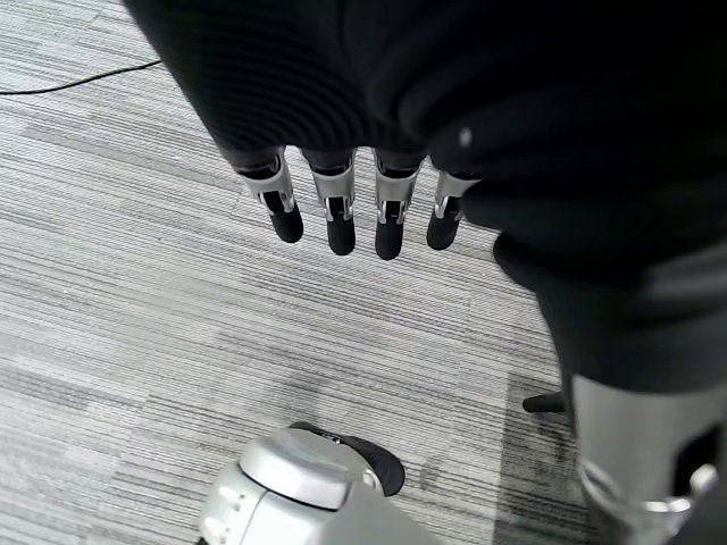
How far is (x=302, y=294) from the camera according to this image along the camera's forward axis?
22.77 inches

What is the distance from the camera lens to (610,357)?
75mm

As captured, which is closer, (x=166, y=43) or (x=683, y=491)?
(x=166, y=43)

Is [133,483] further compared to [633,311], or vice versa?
[133,483]

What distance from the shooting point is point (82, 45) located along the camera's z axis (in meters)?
0.70

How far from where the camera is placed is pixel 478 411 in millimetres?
563

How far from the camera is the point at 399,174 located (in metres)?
0.13

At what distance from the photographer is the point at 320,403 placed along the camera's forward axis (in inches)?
20.94

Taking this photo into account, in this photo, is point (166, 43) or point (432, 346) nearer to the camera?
point (166, 43)

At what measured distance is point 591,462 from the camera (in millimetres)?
99

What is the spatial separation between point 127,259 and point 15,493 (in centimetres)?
34.1

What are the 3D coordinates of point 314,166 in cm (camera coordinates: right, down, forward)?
(-2.1, -4.7, 13.0)

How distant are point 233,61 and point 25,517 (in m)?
0.65

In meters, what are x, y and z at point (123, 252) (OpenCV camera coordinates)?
(-0.397, -0.065, 0.569)

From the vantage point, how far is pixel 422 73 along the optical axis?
0.05 meters

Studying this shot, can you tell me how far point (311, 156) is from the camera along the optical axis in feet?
0.36

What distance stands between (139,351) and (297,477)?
17.81 inches

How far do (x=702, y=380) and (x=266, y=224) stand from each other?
612 millimetres

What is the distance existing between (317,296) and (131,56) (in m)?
0.63

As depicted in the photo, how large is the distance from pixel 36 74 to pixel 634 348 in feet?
3.30

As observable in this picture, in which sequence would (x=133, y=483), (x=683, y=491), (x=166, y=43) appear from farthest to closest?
(x=133, y=483)
(x=683, y=491)
(x=166, y=43)

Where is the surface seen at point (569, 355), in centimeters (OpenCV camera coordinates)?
(4.6, 1.5, 8.3)

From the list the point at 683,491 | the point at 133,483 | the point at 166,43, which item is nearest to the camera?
the point at 166,43
